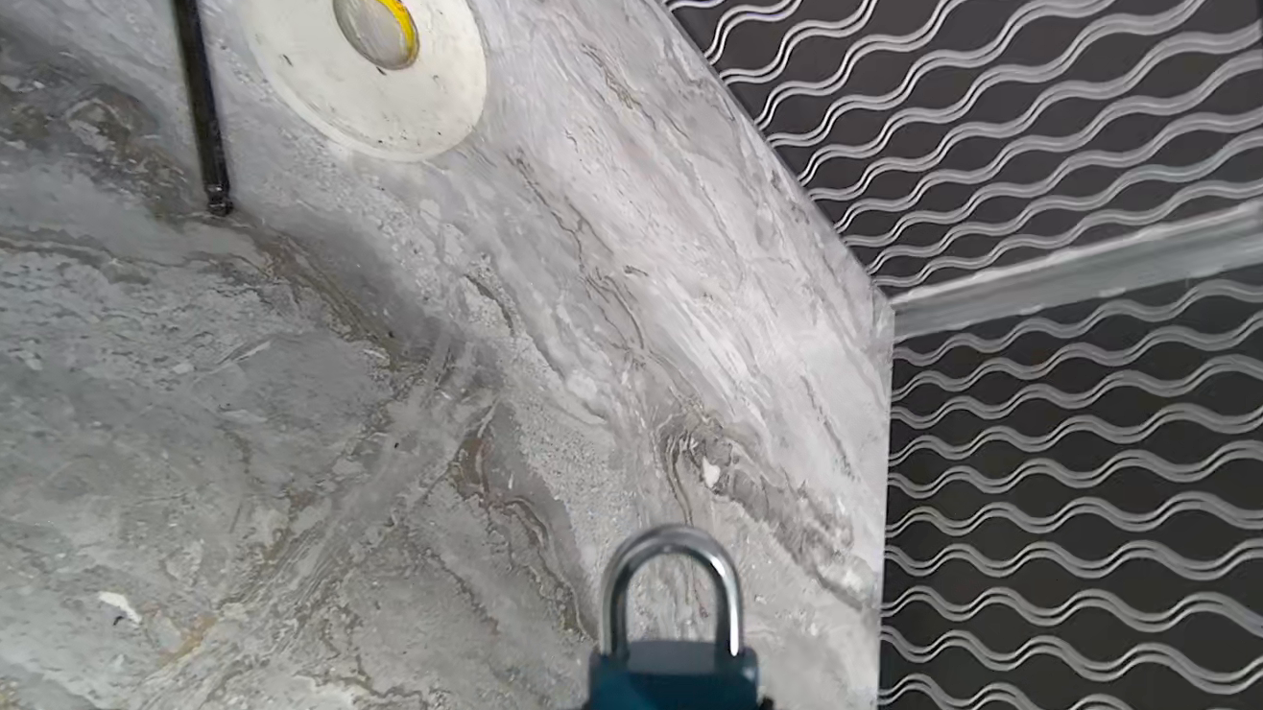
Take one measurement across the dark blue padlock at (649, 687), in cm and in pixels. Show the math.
True span ≈ 2.3 cm
Edges: (589, 686), (759, 691)
Span in the image = √((759 - 589)² + (691 - 686)²) = 170 px
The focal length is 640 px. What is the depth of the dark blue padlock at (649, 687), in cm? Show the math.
Depth = focal length × true span / span in the image = 640 × 2.3 / 170 = 8.7 cm
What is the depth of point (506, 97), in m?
0.376
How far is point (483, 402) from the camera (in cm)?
33.5
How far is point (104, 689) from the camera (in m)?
0.212
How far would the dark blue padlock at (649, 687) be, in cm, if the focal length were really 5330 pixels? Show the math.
Depth = focal length × true span / span in the image = 5330 × 2.3 / 170 = 72.1 cm
